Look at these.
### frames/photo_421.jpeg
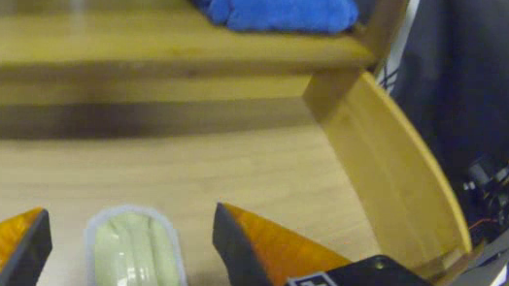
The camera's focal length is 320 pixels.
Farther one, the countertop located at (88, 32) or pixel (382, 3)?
pixel (382, 3)
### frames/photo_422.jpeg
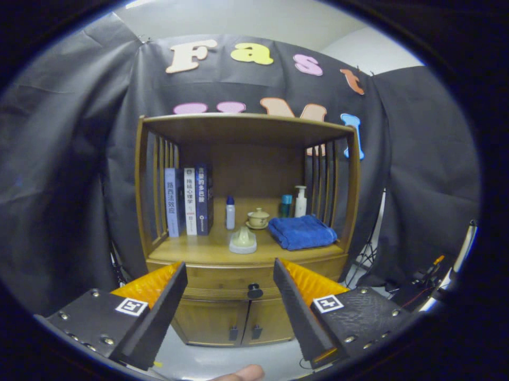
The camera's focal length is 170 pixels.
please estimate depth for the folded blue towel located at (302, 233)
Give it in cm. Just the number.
45.5
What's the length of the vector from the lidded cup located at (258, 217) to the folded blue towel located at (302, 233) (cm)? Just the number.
20.1
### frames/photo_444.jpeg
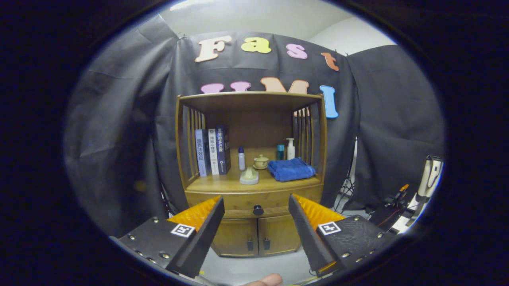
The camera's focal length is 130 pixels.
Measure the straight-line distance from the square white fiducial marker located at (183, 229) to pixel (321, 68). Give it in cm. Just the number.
126.7
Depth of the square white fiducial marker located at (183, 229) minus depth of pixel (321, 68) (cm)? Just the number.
-73.6
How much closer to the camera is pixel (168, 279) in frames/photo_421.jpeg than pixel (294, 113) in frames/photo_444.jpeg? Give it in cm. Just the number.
55.1
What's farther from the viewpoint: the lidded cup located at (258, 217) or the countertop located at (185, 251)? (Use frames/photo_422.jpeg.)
lidded cup
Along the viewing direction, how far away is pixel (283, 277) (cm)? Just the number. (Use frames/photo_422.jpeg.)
11.8
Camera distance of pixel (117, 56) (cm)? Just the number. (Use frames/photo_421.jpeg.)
21.5
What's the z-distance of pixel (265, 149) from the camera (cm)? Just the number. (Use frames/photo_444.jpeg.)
78.9
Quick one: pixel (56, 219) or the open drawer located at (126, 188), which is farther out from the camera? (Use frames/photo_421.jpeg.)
open drawer located at (126, 188)
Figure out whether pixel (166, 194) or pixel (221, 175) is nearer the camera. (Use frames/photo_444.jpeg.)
pixel (221, 175)
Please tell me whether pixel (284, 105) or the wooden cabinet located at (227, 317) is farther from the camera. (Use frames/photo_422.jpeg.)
pixel (284, 105)
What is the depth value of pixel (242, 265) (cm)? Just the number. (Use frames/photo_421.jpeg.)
12.1
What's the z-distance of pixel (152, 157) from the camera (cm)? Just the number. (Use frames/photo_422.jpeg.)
59.1
